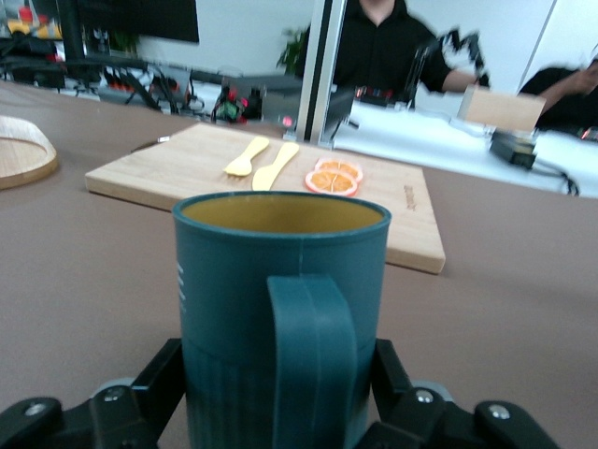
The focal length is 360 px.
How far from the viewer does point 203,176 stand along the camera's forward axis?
0.366 m

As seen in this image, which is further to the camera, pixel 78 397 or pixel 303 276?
pixel 78 397

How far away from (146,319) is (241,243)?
14.4 cm

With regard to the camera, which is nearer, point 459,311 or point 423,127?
point 459,311

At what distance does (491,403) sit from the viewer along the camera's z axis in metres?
0.104

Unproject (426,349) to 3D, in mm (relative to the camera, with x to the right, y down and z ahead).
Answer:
(76, 74, 221)

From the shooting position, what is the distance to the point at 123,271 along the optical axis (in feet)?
0.800

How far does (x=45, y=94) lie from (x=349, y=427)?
2.484ft

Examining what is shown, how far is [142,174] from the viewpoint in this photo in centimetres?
34.7

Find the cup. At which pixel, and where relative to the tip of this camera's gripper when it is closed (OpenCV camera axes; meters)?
(280,281), offset (0.005, -0.048, -0.067)

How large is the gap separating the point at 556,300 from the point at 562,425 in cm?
13.2

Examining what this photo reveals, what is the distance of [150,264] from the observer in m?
0.255

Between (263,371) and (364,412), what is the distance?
5.3 cm

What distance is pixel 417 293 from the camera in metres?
0.271

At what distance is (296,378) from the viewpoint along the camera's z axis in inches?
3.46

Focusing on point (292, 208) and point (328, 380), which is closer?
point (328, 380)

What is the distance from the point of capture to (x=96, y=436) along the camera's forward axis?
86mm

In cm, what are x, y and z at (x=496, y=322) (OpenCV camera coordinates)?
(13.8, 6.6, 25.4)
